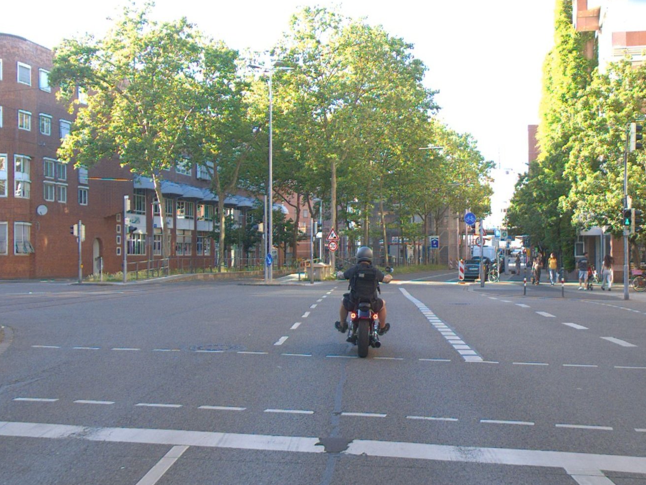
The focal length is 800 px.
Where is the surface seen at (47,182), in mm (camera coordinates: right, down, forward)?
(-21913, -4613, 65875)

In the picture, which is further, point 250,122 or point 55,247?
point 55,247

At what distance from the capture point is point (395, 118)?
50.7 metres

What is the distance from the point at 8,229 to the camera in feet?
204

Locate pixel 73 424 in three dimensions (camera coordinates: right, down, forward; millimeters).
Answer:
(-2231, 1552, 7358)

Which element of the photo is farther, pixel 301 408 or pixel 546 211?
pixel 546 211

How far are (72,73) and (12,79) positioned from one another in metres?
15.4

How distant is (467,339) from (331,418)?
712cm

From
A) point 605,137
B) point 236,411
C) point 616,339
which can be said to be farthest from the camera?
point 605,137

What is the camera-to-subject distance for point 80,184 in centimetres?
7070

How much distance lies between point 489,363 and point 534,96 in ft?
218

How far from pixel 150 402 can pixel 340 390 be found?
2.06m

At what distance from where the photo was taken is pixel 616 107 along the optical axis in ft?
124

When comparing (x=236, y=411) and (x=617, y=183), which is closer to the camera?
(x=236, y=411)

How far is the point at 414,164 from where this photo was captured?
257ft

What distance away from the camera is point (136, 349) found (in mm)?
12891

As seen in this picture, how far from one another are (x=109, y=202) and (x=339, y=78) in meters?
33.9

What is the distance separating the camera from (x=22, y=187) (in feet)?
230

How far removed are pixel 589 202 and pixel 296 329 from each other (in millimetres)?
21905

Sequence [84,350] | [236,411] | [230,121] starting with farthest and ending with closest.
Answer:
[230,121] > [84,350] > [236,411]

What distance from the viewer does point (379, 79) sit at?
5106cm

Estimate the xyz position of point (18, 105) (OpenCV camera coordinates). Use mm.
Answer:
(-23060, -9891, 62829)

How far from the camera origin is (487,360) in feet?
37.5
